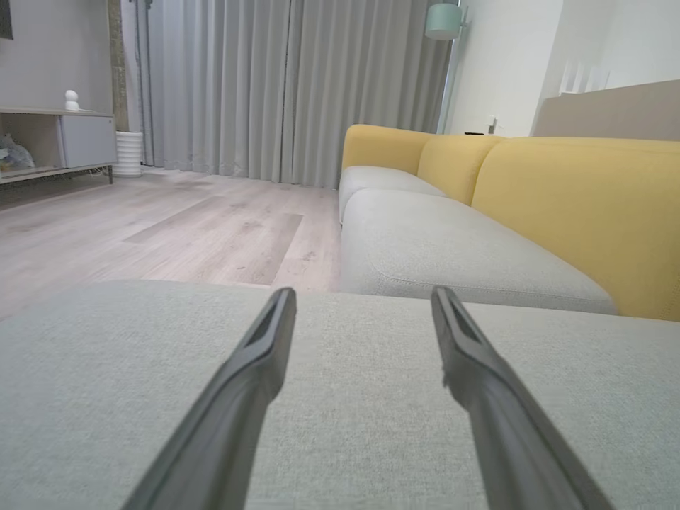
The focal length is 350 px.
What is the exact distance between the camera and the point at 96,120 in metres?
2.359

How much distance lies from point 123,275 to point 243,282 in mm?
418

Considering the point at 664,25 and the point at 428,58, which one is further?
the point at 428,58

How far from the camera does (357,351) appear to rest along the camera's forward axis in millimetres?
328

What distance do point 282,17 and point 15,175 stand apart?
2.499m

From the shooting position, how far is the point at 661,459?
228 millimetres

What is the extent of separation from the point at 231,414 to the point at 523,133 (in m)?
2.120

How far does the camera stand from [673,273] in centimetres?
62.2

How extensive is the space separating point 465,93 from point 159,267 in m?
2.608

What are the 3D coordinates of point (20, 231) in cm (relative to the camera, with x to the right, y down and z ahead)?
(-140.3, -10.4, 155.0)

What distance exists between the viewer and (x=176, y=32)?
3.249m

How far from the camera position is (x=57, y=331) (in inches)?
13.19

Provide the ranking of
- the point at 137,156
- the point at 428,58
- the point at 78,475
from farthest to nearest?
1. the point at 428,58
2. the point at 137,156
3. the point at 78,475

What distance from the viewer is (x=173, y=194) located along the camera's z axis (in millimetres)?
2547

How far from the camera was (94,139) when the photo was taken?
7.725 feet

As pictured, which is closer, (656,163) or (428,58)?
(656,163)

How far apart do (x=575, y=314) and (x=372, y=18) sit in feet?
11.571

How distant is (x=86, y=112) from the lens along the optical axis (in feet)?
7.395

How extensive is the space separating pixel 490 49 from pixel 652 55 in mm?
1242

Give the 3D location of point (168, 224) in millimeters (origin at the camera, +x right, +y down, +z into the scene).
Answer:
(-909, -163, 1888)

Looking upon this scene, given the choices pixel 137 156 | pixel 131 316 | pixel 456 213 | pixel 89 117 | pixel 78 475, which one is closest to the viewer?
pixel 78 475

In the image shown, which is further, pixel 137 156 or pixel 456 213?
pixel 137 156

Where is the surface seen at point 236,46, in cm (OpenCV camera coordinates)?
(-95.3, -192.2, 328.1)
